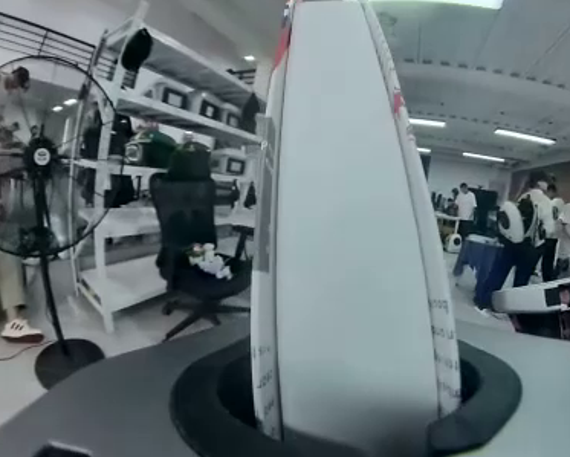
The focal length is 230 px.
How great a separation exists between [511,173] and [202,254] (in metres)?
6.20

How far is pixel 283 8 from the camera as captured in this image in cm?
186.8

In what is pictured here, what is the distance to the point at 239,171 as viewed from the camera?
2.27 meters

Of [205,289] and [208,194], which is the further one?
[208,194]

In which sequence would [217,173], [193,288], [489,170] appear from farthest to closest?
[489,170]
[217,173]
[193,288]

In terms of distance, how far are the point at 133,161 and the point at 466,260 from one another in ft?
11.22

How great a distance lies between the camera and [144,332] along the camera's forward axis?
1.48m

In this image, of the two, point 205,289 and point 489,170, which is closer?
point 205,289

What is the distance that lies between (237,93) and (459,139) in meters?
4.77

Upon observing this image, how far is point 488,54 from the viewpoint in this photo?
1.46 metres

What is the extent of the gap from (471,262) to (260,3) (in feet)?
12.60

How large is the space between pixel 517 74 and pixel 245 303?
395.6 centimetres

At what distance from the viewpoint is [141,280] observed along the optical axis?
177.1 centimetres

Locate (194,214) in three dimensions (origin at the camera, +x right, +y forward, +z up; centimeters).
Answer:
(-63.3, 163.9, 8.6)

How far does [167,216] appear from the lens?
1.46 meters

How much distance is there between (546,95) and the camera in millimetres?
1489

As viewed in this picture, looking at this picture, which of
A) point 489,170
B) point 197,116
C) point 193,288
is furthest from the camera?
point 489,170

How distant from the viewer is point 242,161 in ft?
7.47

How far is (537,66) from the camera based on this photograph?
1.21 meters

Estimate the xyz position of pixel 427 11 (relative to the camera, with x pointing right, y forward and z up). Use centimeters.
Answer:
(120.0, 129.1, 198.5)

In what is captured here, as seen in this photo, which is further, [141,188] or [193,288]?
[141,188]

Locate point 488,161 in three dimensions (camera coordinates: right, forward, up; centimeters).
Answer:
(455.1, 381.8, 143.2)

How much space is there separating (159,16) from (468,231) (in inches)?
340.73
